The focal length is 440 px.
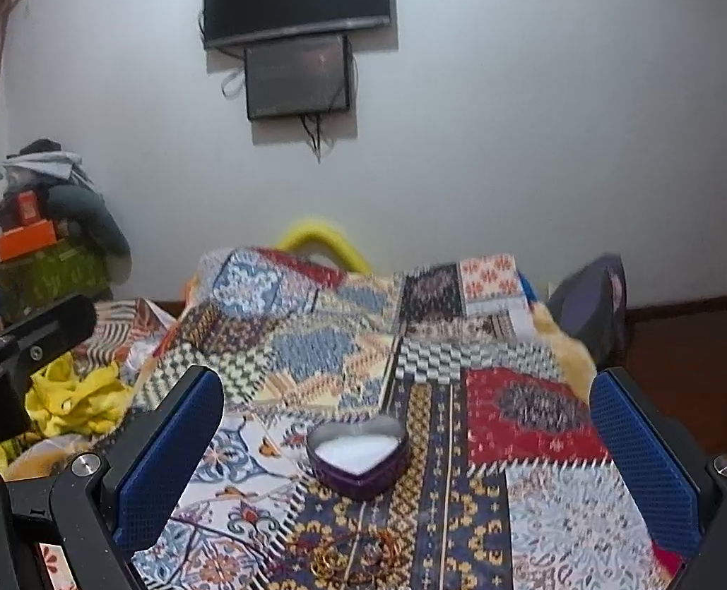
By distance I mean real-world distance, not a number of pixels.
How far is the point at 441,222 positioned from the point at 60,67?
6.440ft

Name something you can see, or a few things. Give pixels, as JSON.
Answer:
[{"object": "box", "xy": [358, 458]}]

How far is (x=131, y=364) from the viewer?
85.3cm

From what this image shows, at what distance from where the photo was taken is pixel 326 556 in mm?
310

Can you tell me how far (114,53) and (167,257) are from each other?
97.1 cm

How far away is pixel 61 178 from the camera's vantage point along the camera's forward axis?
1524 millimetres

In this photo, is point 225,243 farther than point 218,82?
Yes

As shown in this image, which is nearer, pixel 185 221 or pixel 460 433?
pixel 460 433

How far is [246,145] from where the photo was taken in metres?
1.608

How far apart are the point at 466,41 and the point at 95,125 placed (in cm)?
164.4

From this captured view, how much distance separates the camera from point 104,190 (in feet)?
5.642

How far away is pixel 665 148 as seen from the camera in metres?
1.432

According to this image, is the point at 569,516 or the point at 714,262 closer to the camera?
the point at 569,516

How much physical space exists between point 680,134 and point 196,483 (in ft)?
6.581

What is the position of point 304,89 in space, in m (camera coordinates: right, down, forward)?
(-0.227, -0.733, 1.444)

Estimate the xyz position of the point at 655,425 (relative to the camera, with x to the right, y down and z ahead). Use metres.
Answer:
(0.068, 0.033, 0.083)

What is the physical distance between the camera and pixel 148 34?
1.452 meters

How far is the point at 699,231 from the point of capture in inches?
61.08
